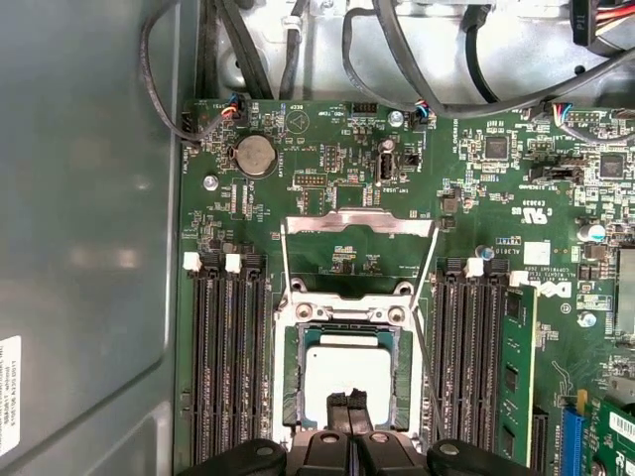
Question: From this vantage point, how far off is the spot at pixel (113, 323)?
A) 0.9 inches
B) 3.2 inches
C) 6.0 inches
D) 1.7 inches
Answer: C

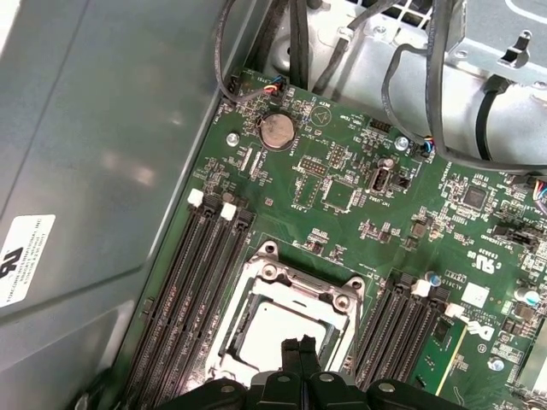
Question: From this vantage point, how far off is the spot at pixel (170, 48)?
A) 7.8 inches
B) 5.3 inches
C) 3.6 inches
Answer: B

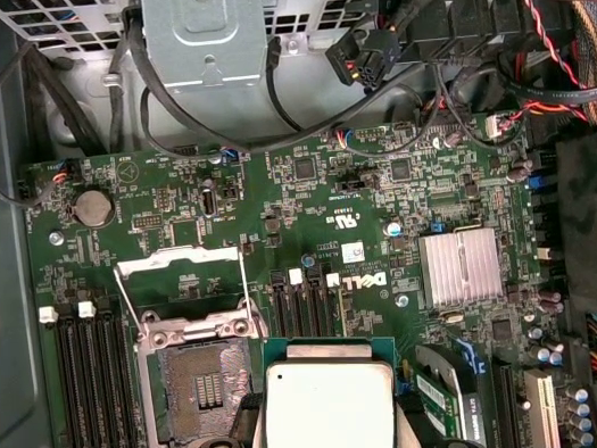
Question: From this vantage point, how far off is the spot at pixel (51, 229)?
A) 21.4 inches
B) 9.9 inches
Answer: B

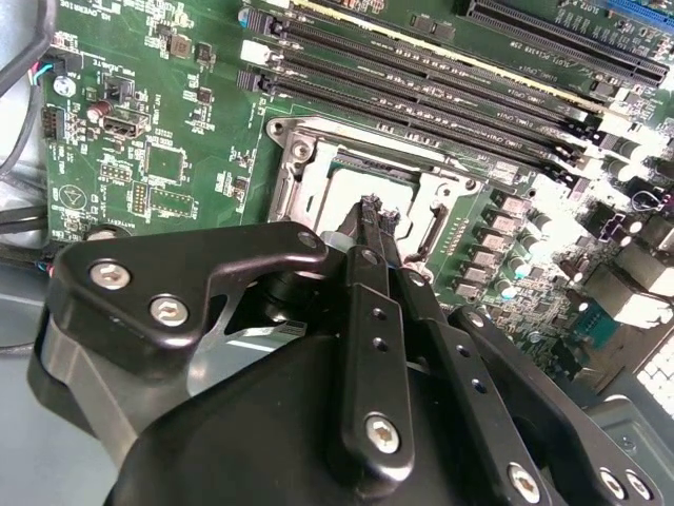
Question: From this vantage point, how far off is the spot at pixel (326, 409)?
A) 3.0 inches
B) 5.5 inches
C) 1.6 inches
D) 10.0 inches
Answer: A

